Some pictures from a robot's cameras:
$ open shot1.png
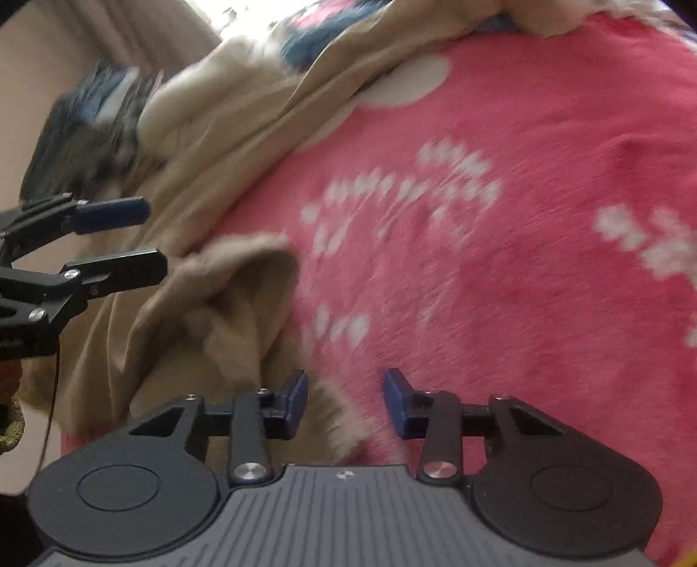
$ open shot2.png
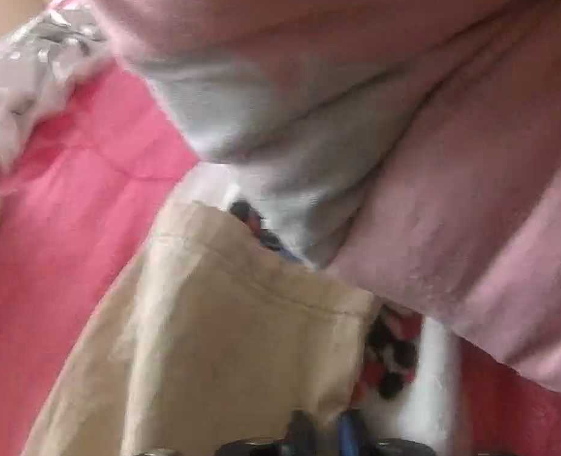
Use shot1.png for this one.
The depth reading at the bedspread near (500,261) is 16.1 cm.
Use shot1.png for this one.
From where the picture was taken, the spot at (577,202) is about 15.1 cm away.
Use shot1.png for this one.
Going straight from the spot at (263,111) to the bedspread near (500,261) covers 32.4 cm.
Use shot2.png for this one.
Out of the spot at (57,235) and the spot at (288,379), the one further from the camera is the spot at (57,235).
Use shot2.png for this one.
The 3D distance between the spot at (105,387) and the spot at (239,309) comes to 6.1 cm.
